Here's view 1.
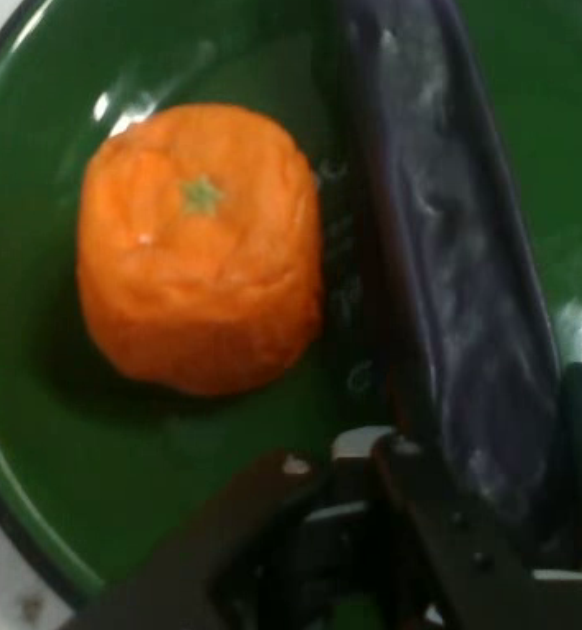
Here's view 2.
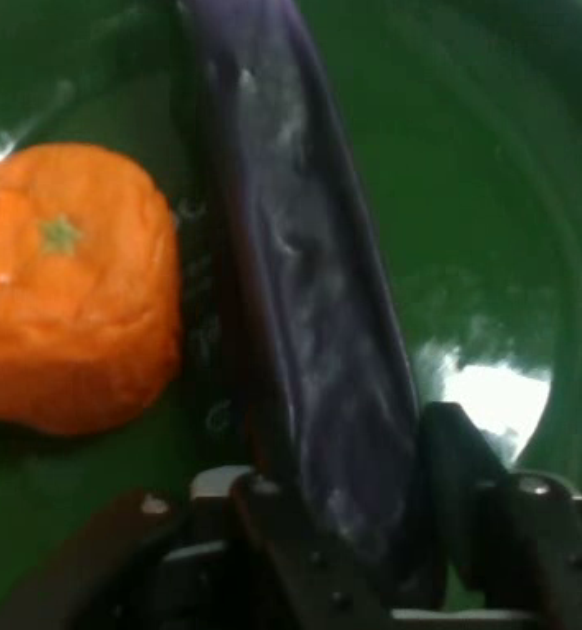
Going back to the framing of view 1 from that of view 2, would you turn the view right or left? left
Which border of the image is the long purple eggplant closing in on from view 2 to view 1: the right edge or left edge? right edge
